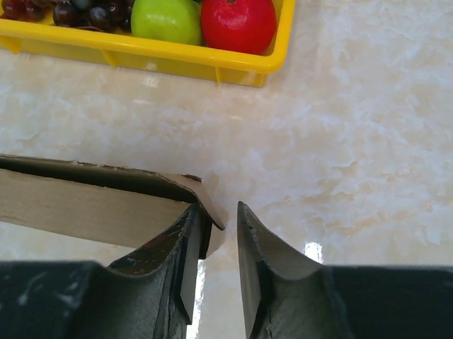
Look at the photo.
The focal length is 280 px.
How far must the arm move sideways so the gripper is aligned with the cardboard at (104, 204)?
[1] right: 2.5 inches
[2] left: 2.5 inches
2
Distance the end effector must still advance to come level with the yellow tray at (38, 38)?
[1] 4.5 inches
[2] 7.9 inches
2
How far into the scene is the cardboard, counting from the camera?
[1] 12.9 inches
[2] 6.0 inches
2
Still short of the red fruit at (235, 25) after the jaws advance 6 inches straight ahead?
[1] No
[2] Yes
2
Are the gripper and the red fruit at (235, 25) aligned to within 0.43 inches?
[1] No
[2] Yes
1
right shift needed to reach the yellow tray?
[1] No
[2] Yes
1
